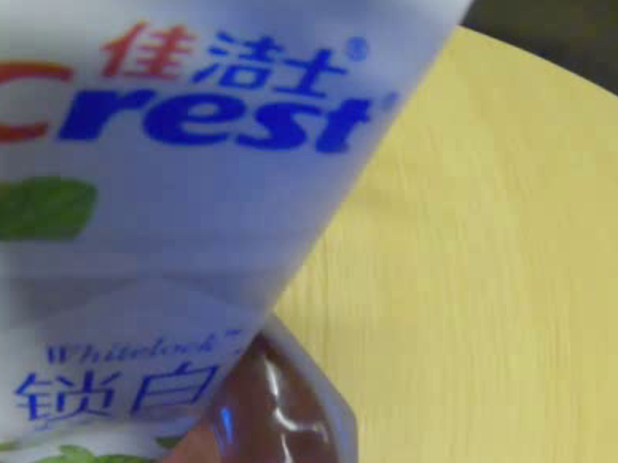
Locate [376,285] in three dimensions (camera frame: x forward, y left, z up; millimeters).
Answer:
(203, -27, -23)

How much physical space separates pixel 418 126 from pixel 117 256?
23.4cm

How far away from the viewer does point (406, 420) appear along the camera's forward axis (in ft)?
0.596

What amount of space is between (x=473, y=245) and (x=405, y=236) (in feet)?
0.124

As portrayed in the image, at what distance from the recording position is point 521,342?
21.8cm

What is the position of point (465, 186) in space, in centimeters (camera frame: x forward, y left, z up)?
(24.7, -7.9, 2.8)

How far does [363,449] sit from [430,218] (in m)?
0.115

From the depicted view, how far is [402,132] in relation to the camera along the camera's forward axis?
0.249m

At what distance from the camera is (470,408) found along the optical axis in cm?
19.4

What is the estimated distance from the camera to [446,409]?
0.190 m

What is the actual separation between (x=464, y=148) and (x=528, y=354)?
0.116 meters

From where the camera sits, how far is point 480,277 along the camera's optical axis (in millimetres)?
224

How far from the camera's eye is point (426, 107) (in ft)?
0.870

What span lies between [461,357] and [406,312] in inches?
1.27

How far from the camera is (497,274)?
22.9cm

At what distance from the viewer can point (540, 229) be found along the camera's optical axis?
0.836 feet

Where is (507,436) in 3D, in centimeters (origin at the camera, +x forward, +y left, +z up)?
(19.5, -9.3, -8.9)
